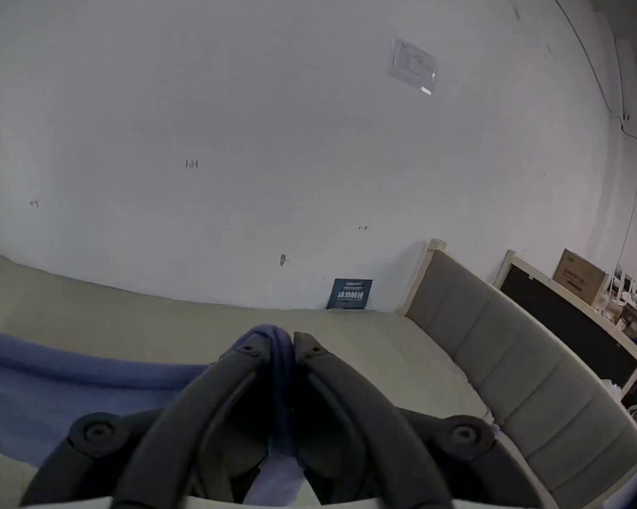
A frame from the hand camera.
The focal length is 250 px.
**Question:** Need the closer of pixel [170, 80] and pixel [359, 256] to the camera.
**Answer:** pixel [170, 80]

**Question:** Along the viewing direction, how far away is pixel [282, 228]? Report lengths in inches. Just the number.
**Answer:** 32

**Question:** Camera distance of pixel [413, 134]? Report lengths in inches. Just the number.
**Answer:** 31

